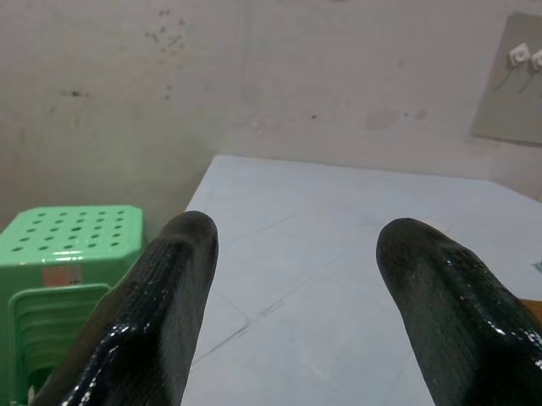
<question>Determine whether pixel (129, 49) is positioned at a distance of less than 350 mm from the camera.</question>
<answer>no</answer>
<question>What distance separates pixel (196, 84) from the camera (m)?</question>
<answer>0.827 m or so.</answer>
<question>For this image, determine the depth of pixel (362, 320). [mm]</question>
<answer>About 284 mm.</answer>
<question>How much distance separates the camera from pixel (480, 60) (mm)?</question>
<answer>It's roughly 850 mm from the lens.</answer>
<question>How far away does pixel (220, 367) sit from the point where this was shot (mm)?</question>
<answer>Around 219 mm.</answer>
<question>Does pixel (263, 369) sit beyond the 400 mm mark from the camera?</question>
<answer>no</answer>
